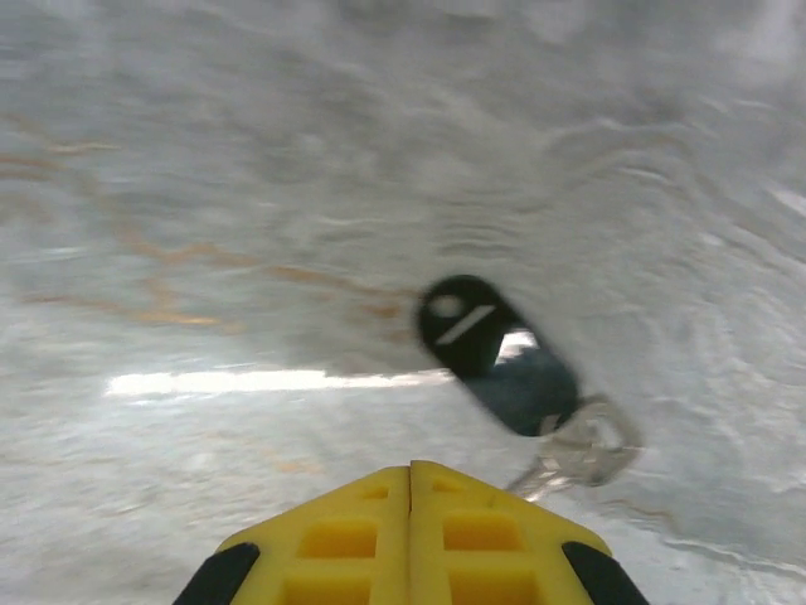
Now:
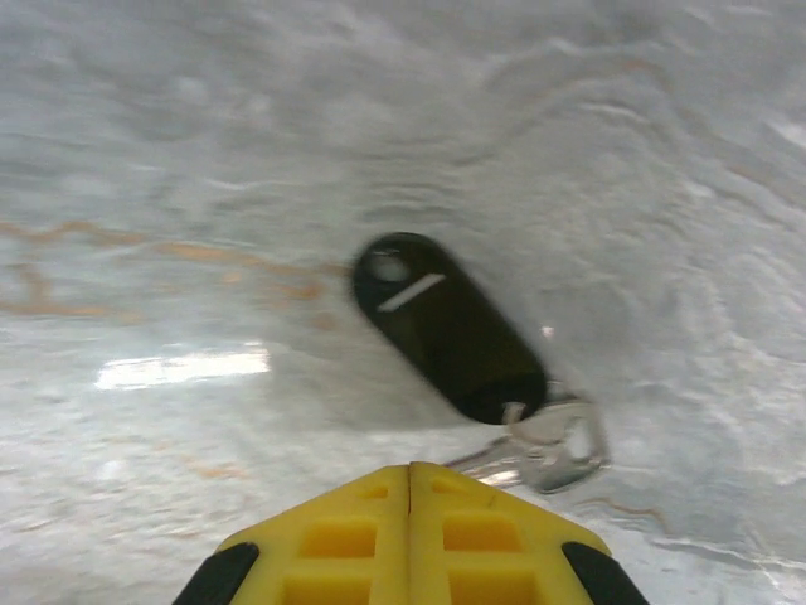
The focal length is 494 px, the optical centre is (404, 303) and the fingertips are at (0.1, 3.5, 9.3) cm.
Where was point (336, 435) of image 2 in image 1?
[399, 437]
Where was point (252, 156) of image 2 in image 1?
[355, 199]
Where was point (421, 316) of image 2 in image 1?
[472, 343]
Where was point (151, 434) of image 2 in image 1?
[239, 430]
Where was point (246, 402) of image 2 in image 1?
[324, 405]
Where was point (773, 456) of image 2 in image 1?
[769, 467]
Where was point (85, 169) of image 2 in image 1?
[216, 203]
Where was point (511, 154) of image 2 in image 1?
[563, 205]
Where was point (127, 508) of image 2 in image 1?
[208, 497]
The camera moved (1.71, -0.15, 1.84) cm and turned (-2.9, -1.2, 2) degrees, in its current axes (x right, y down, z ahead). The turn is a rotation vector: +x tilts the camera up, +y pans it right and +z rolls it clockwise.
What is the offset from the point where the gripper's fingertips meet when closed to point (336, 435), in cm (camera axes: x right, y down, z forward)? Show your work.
Same point in image 1: (399, 437)
Lens distortion: small
With the camera's turn undone = (399, 437) rotated by (2.9, 1.2, -2) degrees = (414, 410)
Parallax in x = 414 - 336 = 78 px
Pixels from centre = 414 - 404 = 10 px
Depth = (focal length * move right - pixels from centre * move ahead) / parallax = (494 * 1.71 - 10 * 1.84) / 78 = (844.74 - 18.4) / 78 = 826.34 / 78 = 10.6 cm
Right of the camera = (x - centre x) * depth / focal length = (336 - 404) * 10.6 / 494 = -1.5 cm
Down from the camera = (y - centre y) * depth / focal length = (435 - 303) * 10.6 / 494 = 2.8 cm
Offset = (right, down, depth) - fingertips = (-1.5, 2.8, 10.6) - (0.1, 3.5, 9.3) = (-1.6, -0.7, 1.3) cm
Between the fingers? maybe
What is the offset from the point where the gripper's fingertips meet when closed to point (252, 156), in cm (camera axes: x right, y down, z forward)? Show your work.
Same point in image 1: (355, 199)
Lens distortion: small
With the camera's turn undone = (355, 199) rotated by (2.9, 1.2, -2) degrees = (361, 174)
Parallax in x = 361 - 252 = 109 px
Pixels from centre = 361 - 404 = -43 px
Depth = (focal length * move right - pixels from centre * move ahead) / parallax = (494 * 1.71 - (-43) * 1.84) / 109 = (844.74 - (-79.12)) / 109 = 923.86 / 109 = 8.5 cm
Right of the camera = (x - centre x) * depth / focal length = (252 - 404) * 8.5 / 494 = -2.6 cm
Down from the camera = (y - centre y) * depth / focal length = (156 - 303) * 8.5 / 494 = -2.5 cm
Offset = (right, down, depth) - fingertips = (-2.6, -2.5, 8.5) - (0.1, 3.5, 9.3) = (-2.7, -6.0, -0.8) cm
Between the fingers? no
